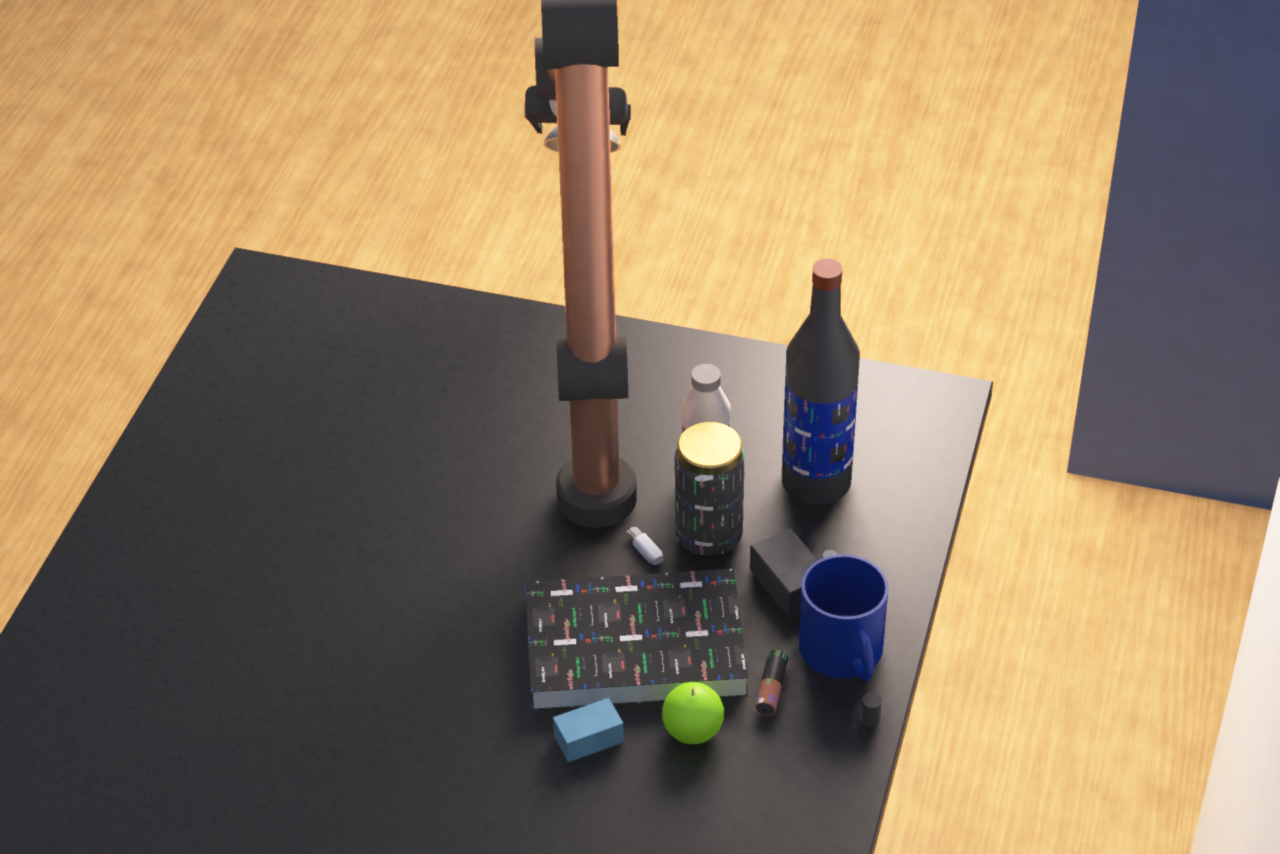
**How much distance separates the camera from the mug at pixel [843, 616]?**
2.55 meters

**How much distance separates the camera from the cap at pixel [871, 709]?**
2.43 meters

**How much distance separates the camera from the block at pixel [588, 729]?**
2.42 meters

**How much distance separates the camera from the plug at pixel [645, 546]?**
2.61 meters

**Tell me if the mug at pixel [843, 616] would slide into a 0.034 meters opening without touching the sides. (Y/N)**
N

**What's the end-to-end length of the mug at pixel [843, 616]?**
0.12 meters

